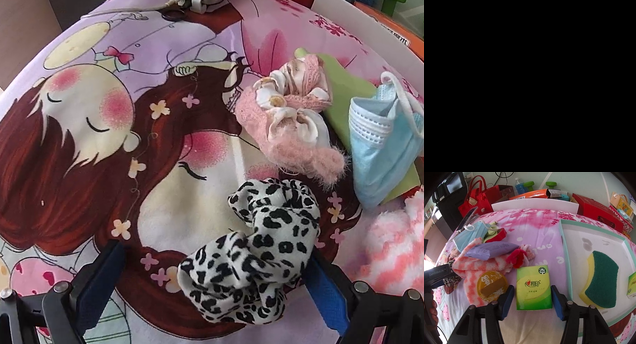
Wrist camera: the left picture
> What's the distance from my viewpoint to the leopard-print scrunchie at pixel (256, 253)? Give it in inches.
3.3in.
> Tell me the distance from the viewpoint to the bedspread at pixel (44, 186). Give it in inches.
4.4in.
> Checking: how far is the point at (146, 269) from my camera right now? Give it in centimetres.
10.7cm.
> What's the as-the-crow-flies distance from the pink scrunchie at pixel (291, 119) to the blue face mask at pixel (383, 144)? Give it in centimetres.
4.9cm.
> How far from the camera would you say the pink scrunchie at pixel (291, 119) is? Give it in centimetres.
10.3cm.
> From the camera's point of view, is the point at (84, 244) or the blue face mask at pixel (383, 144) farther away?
The point at (84, 244).
